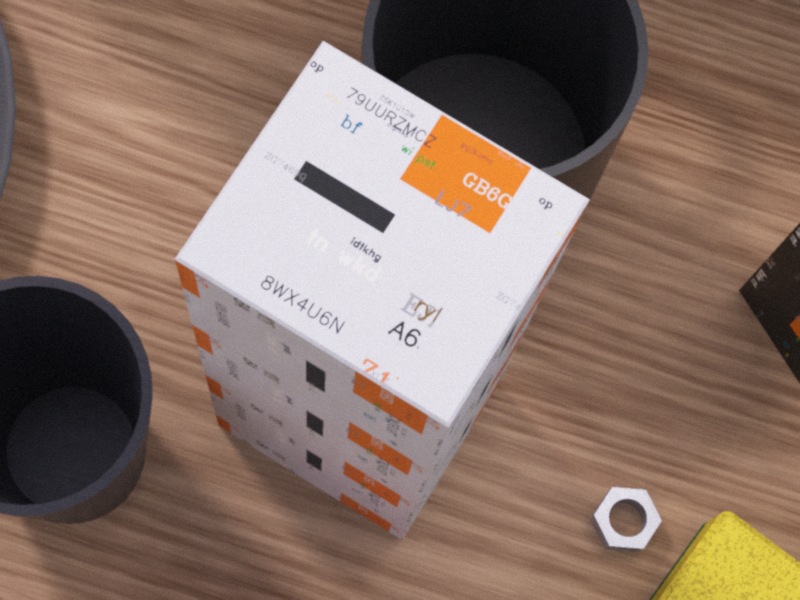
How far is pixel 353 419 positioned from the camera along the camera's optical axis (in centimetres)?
45.7

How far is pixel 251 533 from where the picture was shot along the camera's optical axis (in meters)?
0.60

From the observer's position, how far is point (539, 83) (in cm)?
63.8

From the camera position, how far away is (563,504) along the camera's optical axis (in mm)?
606

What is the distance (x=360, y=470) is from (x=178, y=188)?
0.495ft

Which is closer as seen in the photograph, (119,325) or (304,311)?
(304,311)

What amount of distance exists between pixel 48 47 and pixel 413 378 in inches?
11.26

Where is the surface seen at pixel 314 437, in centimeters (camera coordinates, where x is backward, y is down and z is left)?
(-51.6, 3.9, 2.4)

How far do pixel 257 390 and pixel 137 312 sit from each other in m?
0.13

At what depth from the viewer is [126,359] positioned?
53.7 centimetres

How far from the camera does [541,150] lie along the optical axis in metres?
0.63

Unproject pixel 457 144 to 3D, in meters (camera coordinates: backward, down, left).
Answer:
(-0.417, -0.036, -0.013)

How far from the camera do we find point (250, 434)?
0.58 m

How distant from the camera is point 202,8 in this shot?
643 millimetres

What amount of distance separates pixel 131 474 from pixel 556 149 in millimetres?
191

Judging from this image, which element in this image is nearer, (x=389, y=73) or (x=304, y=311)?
(x=304, y=311)

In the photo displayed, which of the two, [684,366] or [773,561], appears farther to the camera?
[684,366]

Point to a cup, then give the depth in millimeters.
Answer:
[69,402], 602 millimeters
